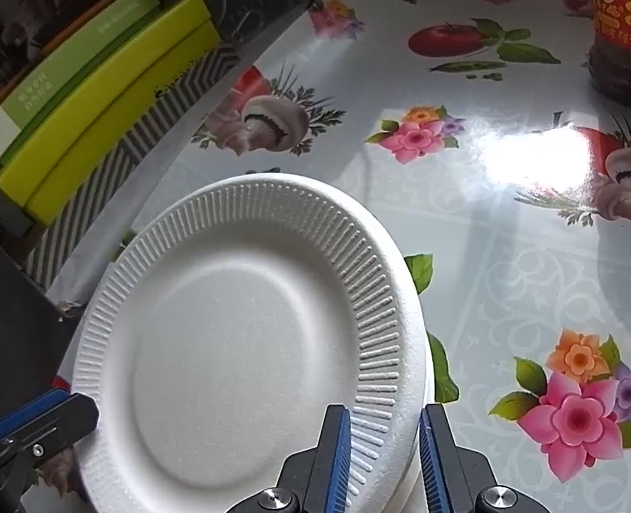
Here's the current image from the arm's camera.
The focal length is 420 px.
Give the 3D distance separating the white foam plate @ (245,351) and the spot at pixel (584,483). I'd say 13.8 centimetres.
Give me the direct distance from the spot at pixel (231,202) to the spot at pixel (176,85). Around 28.4 centimetres.
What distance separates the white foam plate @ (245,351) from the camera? Its depth is about 16.2 centimetres.
